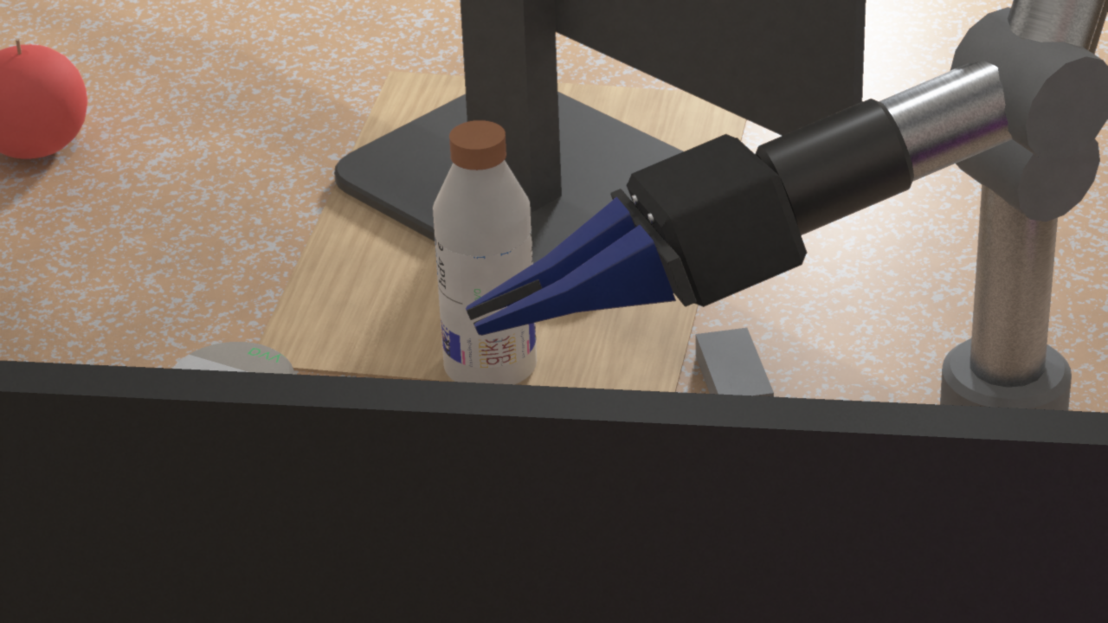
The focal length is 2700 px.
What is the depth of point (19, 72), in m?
1.692
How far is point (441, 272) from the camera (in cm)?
147.9
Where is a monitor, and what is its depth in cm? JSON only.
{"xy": [595, 150], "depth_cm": 169.5}
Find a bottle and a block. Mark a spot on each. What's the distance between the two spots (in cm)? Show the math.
Bottle: at (481, 255), depth ≈ 145.6 cm
Block: at (731, 363), depth ≈ 149.7 cm
Difference in the image plane ≈ 15.0 cm
Depth difference = 149.7 − 145.6 = 4.1 cm
Distance = √(difference in the image plane² + depth difference²) = √(15.0² + 4.1²) = 15.6 cm
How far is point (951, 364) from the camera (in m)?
1.456
